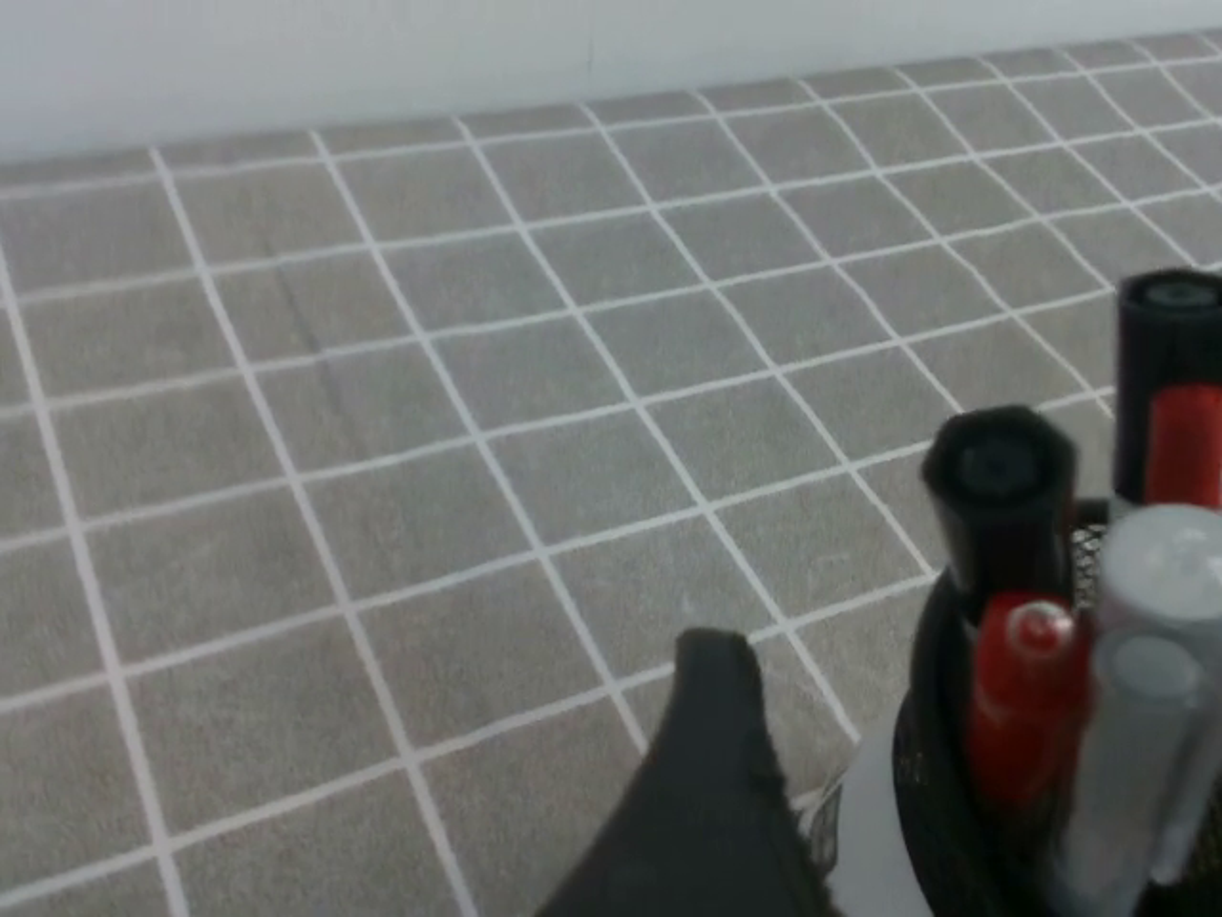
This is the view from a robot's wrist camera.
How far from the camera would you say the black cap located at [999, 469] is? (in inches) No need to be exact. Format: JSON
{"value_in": 5}

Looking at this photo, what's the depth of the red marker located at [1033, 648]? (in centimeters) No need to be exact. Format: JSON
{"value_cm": 12}

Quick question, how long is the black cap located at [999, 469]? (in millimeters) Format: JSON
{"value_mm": 21}

